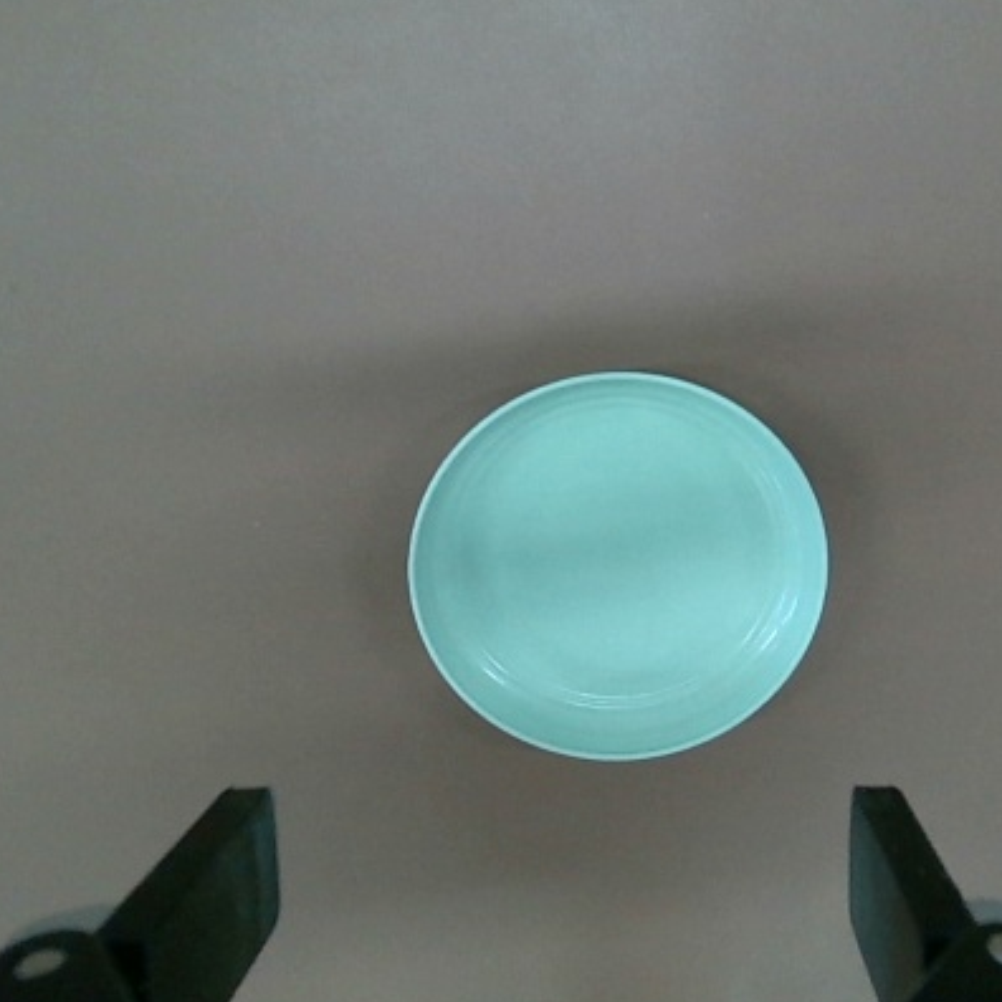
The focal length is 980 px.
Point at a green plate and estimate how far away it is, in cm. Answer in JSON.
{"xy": [616, 568], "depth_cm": 48.1}
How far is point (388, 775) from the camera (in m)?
0.509
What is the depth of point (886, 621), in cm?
50.2
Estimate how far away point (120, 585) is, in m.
0.474
